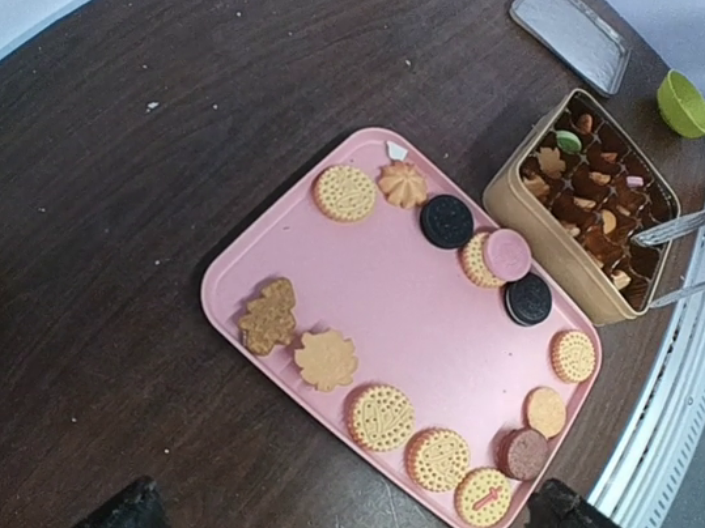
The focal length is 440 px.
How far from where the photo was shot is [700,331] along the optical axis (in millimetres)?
430

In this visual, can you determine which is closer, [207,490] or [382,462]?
[207,490]

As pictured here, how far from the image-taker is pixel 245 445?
0.916ft

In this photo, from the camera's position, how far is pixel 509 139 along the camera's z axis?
1.385 ft

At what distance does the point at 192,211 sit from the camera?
12.53 inches

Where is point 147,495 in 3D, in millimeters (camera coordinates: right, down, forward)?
(-46, 52, 82)

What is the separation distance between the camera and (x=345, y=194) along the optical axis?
340 mm

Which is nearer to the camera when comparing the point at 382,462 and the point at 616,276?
the point at 382,462

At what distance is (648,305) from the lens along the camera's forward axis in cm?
33.9

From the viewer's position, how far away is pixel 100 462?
9.78 inches

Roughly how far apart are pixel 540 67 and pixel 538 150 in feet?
0.599

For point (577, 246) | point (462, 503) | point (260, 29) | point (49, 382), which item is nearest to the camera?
point (49, 382)

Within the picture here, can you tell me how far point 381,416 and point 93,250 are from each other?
244 mm

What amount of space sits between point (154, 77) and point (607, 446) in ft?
1.784

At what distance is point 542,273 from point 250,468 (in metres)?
0.289

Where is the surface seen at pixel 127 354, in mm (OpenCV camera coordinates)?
(-157, 62, 276)

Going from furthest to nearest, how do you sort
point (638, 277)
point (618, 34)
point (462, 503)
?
point (618, 34), point (638, 277), point (462, 503)

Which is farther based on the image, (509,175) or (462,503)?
(509,175)

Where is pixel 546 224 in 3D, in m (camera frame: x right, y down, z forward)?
(0.162, -0.034, 0.343)

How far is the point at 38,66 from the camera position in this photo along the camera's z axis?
31.9 cm

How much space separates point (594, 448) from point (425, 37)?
1.497 feet

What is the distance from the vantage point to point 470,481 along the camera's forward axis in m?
0.301

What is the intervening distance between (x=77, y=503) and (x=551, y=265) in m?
0.425
